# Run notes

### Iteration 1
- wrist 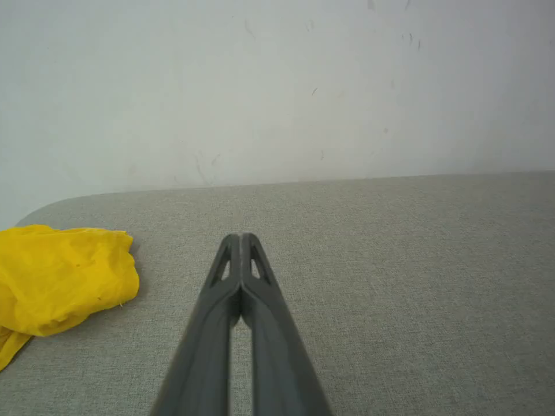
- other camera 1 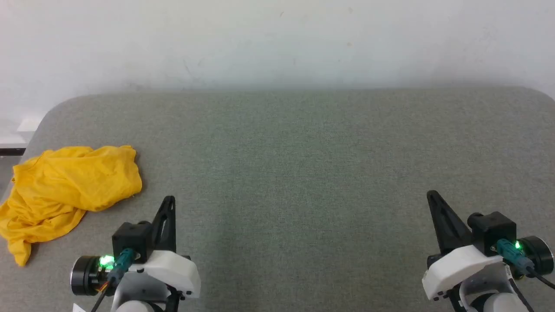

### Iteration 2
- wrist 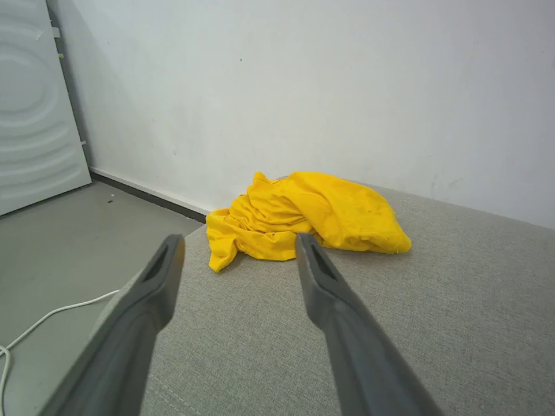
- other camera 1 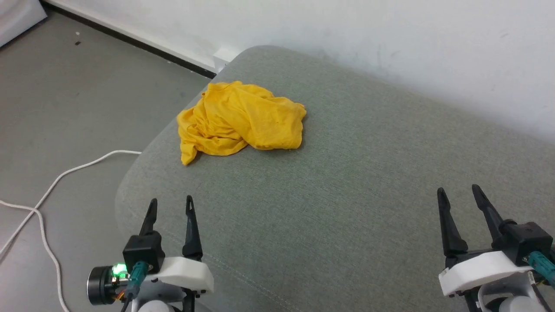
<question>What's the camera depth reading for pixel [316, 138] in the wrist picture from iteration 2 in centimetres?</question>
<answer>Somewhere near 76.3 cm.</answer>
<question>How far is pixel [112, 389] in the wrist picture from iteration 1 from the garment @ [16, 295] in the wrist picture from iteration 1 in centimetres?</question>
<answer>Estimated: 11.1 cm.</answer>
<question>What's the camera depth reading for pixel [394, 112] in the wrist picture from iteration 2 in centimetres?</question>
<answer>Depth: 64.6 cm.</answer>
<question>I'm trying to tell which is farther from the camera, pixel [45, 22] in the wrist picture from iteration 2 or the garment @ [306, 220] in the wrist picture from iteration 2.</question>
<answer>Pixel [45, 22] in the wrist picture from iteration 2 is the more distant one.</answer>
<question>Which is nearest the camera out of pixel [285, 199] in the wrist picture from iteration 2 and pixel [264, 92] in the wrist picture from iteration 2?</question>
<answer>Pixel [285, 199] in the wrist picture from iteration 2 sits closer.</answer>
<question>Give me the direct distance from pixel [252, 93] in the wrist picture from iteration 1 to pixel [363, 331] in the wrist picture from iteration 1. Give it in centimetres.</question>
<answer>About 45.2 cm.</answer>
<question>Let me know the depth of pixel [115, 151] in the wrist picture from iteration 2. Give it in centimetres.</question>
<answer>Close to 130.6 cm.</answer>
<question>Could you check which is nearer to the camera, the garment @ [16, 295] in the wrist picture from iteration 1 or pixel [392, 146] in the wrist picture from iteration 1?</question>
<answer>The garment @ [16, 295] in the wrist picture from iteration 1, I think.</answer>
